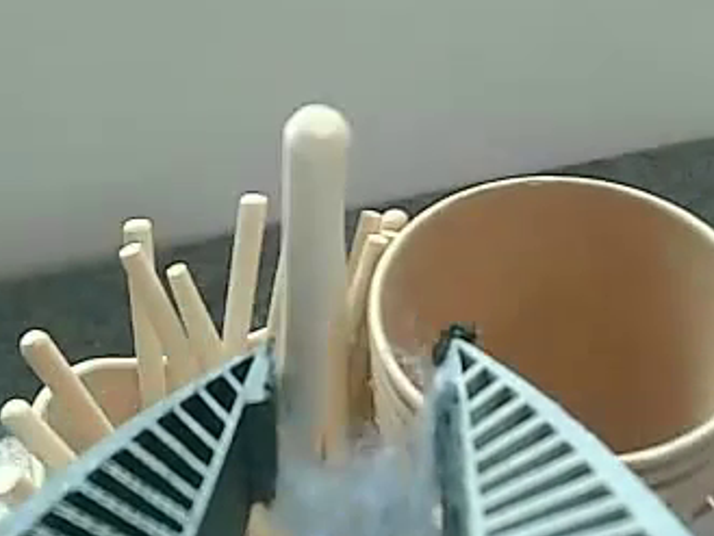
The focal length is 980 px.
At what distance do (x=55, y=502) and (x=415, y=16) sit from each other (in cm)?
37.2

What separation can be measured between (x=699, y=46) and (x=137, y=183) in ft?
0.959

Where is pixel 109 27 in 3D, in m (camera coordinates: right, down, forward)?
(-0.103, -0.101, 0.401)

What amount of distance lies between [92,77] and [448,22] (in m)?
0.163

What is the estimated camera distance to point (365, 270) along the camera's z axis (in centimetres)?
20.8

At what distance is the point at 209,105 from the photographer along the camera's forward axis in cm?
44.3

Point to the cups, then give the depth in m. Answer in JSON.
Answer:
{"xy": [571, 315], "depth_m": 0.230}

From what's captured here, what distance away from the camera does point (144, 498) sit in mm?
104

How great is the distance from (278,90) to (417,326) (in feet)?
0.847

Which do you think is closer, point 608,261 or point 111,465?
point 111,465

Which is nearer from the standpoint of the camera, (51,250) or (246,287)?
(246,287)

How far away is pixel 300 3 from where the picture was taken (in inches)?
16.54

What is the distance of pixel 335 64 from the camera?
44.7 centimetres

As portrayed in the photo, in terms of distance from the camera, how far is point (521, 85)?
1.603 ft

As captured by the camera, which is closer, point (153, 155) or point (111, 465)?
point (111, 465)

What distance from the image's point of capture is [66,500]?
0.102 metres

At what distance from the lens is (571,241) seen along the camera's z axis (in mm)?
220

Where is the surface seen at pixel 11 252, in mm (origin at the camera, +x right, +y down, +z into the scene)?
(-167, -7, 468)
